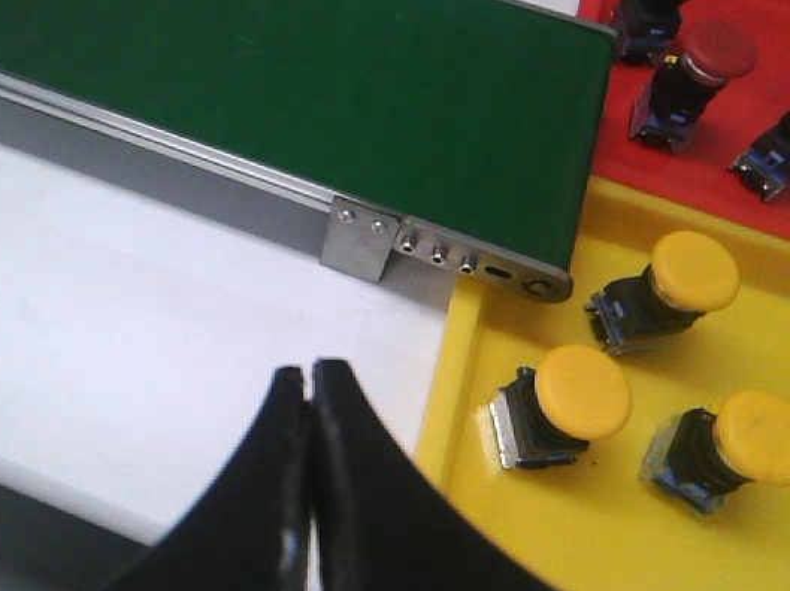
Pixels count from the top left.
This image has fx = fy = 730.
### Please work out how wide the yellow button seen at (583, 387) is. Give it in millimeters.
36 millimeters.

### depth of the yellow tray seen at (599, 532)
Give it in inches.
13.3 inches.

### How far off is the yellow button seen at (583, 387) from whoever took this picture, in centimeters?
29.3 centimeters.

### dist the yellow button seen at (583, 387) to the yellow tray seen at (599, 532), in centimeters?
9.2 centimeters.

